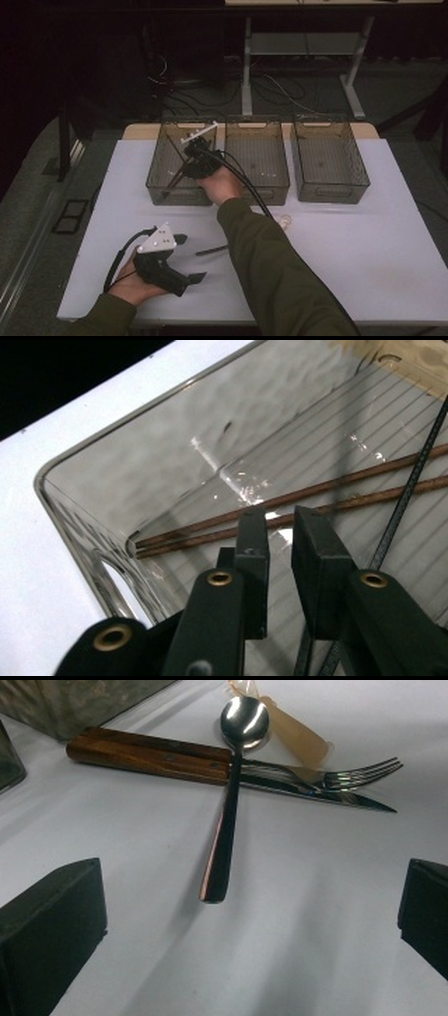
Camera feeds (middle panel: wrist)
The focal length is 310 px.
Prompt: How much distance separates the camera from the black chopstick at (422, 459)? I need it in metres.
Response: 0.180 meters

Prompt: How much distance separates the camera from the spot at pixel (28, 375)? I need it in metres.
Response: 0.289 meters

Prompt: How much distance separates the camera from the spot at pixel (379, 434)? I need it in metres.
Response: 0.203 meters

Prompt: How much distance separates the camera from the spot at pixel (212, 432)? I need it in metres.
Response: 0.182 meters

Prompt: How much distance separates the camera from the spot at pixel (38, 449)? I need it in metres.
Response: 0.251 meters

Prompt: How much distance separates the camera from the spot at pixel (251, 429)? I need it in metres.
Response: 0.202 meters

